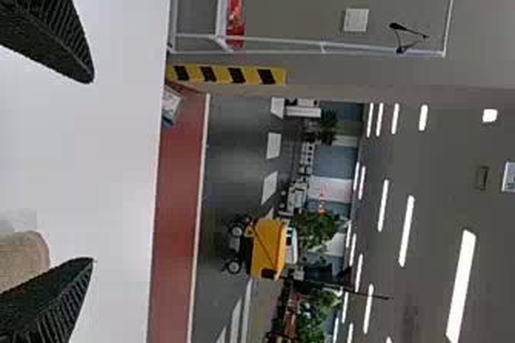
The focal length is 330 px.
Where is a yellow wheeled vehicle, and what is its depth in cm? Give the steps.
Pixel: (257, 254)
Edge pixels: (252, 276), (260, 218)
Apparent size = √((260 - 252)² + (276 - 218)²) = 59 px
Real size ≈ 76.1 cm
Depth = focal length · real size / apparent size = 330 · 76.1 / 59 = 425.6 cm
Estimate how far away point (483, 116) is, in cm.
353.6
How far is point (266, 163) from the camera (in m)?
6.897
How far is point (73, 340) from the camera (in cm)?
39.4
